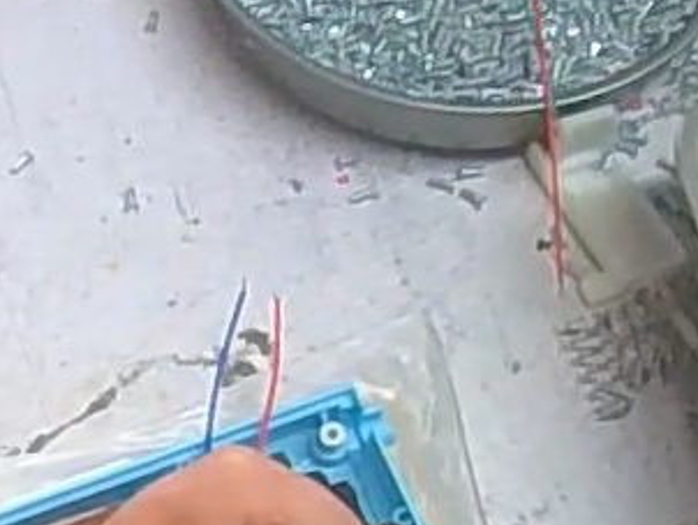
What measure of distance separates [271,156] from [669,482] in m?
0.116

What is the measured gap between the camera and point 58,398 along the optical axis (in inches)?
11.31

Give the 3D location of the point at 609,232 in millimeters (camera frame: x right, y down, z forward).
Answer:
(60, -7, 313)

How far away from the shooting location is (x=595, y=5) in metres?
0.327

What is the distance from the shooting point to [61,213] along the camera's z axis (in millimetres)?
309

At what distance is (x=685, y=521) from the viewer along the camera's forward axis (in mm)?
283

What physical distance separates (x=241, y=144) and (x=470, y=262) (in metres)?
0.062

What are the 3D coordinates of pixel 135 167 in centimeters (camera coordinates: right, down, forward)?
(-5.2, -2.3, 31.6)

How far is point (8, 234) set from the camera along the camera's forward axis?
30.4 cm

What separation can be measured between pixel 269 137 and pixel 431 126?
4.0cm

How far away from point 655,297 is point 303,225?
0.264ft

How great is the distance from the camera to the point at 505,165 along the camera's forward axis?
322mm

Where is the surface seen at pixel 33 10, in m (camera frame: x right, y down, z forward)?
(-0.083, -0.066, 0.336)

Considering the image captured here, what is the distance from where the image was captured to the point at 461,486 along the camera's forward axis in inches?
9.75

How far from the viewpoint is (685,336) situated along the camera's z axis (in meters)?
0.300

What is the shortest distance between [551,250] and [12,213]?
4.99 inches

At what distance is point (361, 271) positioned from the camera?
0.307 meters
